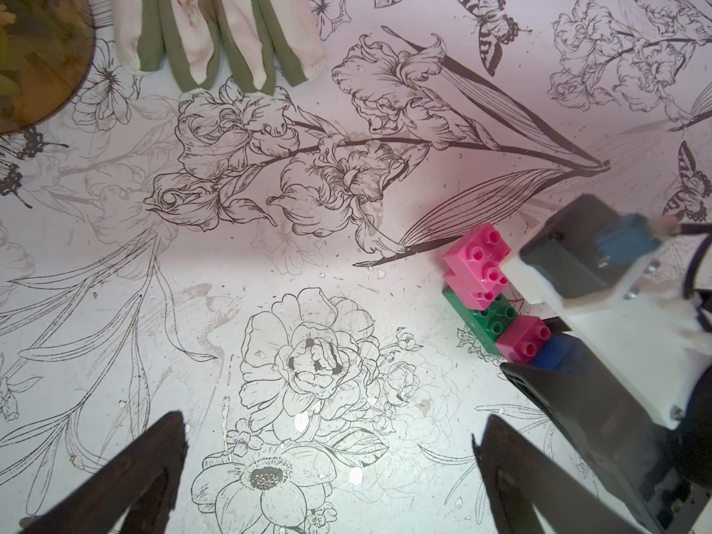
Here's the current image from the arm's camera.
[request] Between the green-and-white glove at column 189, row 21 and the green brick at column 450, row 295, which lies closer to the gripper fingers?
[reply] The green brick is nearer.
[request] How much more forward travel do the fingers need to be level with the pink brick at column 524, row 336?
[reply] Looks like 4.1 in.
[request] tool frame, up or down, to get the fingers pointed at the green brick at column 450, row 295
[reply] For pointing at the green brick at column 450, row 295, the required vertical shift in the gripper's own frame is down.
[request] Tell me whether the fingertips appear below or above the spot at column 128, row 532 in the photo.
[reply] The fingertips appear above the spot at column 128, row 532 in the photo.
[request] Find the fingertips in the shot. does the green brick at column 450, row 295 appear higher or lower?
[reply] The green brick at column 450, row 295 is higher in the shot.
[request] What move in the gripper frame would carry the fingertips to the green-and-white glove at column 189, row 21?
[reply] Move 4.2 in left, 5.4 in up and 8.2 in forward.
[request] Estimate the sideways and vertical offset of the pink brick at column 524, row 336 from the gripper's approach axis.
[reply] In the tool frame, pointing the fingers straight at the pink brick at column 524, row 336 calls for a shift of 5.3 in right and 2.0 in down.
